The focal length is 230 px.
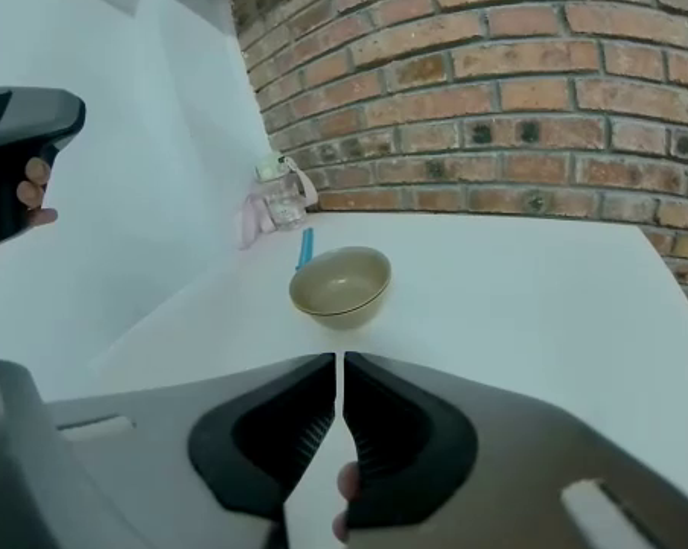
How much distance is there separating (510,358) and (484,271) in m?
0.13

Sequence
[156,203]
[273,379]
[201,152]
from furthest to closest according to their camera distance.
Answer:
[201,152] > [156,203] > [273,379]

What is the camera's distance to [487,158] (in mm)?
320

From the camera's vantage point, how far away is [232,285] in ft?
1.32

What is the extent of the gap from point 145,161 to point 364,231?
48.1 centimetres

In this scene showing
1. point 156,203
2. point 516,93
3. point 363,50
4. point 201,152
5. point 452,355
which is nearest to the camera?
point 452,355

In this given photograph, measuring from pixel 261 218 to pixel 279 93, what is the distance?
12.45 inches

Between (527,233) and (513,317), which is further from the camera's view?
(527,233)

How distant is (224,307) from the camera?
13.89 inches

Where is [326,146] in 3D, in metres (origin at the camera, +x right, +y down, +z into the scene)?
(-0.040, -0.289, 0.468)

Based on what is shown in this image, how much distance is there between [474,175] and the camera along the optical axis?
0.35 m

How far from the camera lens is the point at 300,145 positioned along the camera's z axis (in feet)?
1.64

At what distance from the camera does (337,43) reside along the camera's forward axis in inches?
12.06

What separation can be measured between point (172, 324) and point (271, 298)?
0.627 feet

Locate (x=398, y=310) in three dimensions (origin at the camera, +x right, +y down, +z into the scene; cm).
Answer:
(6.4, 4.4, 27.0)

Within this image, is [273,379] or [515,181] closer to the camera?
[273,379]

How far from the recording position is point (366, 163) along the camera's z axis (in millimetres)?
447

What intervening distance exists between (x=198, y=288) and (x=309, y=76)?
0.51 metres

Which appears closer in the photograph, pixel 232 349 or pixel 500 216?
pixel 232 349

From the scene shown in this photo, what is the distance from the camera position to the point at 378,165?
1.427 feet

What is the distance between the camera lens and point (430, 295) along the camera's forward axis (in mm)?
274

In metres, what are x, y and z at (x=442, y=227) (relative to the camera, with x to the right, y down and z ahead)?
(0.179, -0.083, 0.391)
